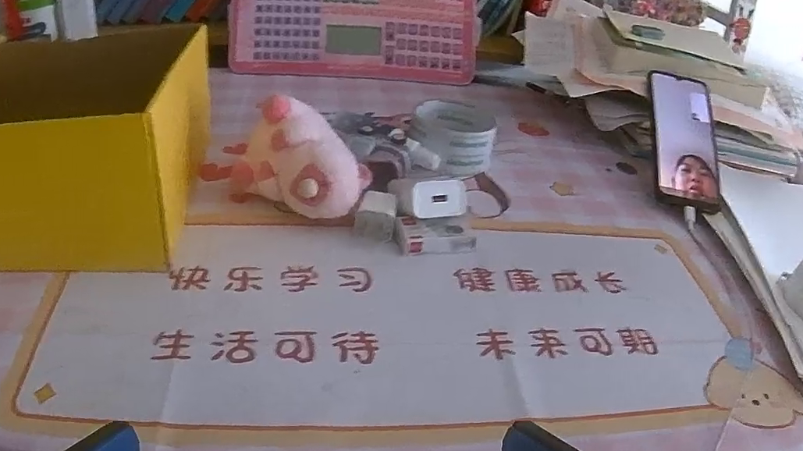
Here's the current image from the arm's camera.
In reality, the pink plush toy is ten centimetres wide.
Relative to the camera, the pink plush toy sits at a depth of forty-one centimetres.
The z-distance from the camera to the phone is forty-nine centimetres.
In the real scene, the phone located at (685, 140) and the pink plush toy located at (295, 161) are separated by forty centimetres, point to point.
